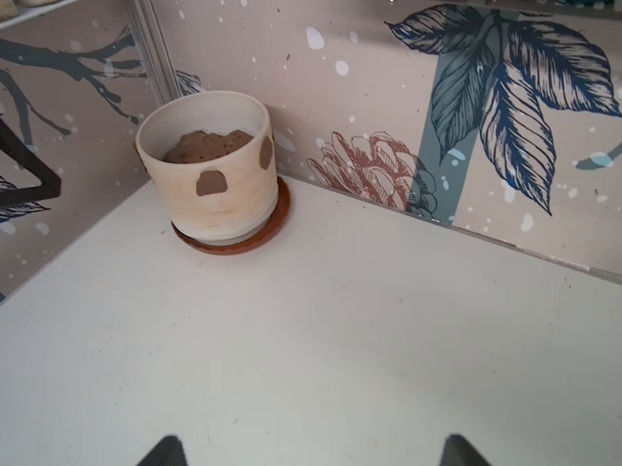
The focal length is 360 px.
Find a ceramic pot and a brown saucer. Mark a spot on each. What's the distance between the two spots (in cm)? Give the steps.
Ceramic pot: pixel (219, 197), depth ≈ 52.7 cm
Brown saucer: pixel (273, 223), depth ≈ 63.1 cm
Gap in the image plane ≈ 7.4 cm
Depth gap = 63.1 - 52.7 = 10.4 cm
Total distance = sqrt(gap in the image plane^2 + depth gap^2) = sqrt(7.4^2 + 10.4^2) = 12.8 cm
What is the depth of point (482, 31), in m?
0.484
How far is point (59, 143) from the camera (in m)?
0.644
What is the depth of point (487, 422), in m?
0.433
